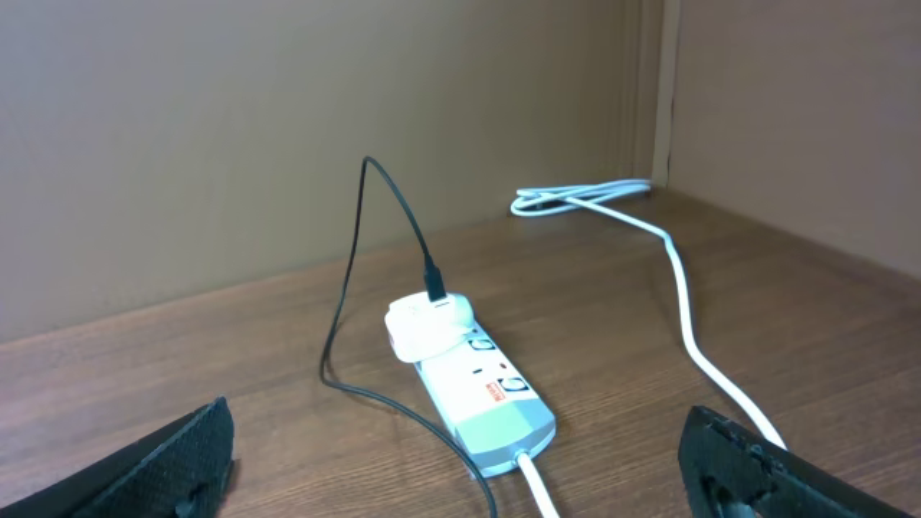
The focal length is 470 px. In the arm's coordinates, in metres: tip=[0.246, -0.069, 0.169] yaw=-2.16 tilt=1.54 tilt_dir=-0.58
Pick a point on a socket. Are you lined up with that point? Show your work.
Socket: at (482, 396)
Where the gripper would land, going straight down: below the picture
Offset right in the picture ≈ -0.002 m
Offset up in the picture ≈ 0.176 m
Picture right, in the arm's axes = (cos(yaw), sin(yaw)) = (cos(-2.16), sin(-2.16)) = (-0.556, -0.831)
Picture up, in the arm's axes = (-sin(yaw), cos(yaw)) = (0.831, -0.556)
Move = offset right × picture right + offset up × picture up = -0.002 × (-0.556, -0.831) + 0.176 × (0.831, -0.556) = (0.147, -0.096) m
New position = tip + move = (0.246, -0.069) + (0.147, -0.096) = (0.393, -0.165) m
Distance to move = √(0.147² + (-0.096)²) = 0.176 m
Lined up (within 0.02 m)? 0.176 ≥ 0.02, so no
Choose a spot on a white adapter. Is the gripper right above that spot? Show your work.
White adapter: at (428, 318)
Where the gripper would land, going straight down: below the picture
Offset right in the picture ≈ -0.040 m
Offset up in the picture ≈ 0.232 m
Picture right, in the arm's axes = (cos(yaw), sin(yaw)) = (cos(-2.16), sin(-2.16)) = (-0.556, -0.831)
Picture up, in the arm's axes = (-sin(yaw), cos(yaw)) = (0.831, -0.556)
Move = offset right × picture right + offset up × picture up = -0.040 × (-0.556, -0.831) + 0.232 × (0.831, -0.556) = (0.215, -0.096) m
New position = tip + move = (0.246, -0.069) + (0.215, -0.096) = (0.461, -0.165) m
Distance to move = √(0.215² + (-0.096)²) = 0.235 m
Lined up (within 0.02 m)? 0.235 ≥ 0.02, so no
